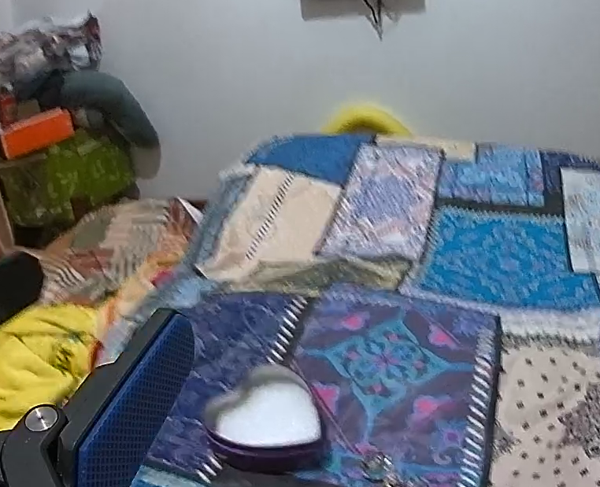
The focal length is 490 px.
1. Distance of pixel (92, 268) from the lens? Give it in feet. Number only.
3.8
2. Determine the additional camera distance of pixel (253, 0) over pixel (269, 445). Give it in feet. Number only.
4.0
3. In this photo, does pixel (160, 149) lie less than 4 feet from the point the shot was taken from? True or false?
False.
